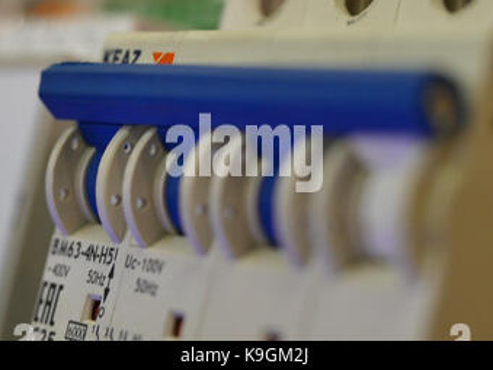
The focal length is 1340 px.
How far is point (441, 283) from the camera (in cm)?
16.1
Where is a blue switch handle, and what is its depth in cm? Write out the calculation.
Position in the image: (246, 98)
Edge pixels: (39, 89), (461, 104)
Apparent size = √((461 − 39)² + (104 − 89)²) = 422 px
Physical size ≈ 5.6 cm
Depth = focal length × physical size / apparent size = 1340 × 5.6 / 422 = 17.8 cm
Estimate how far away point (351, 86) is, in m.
0.16
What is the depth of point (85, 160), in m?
0.21
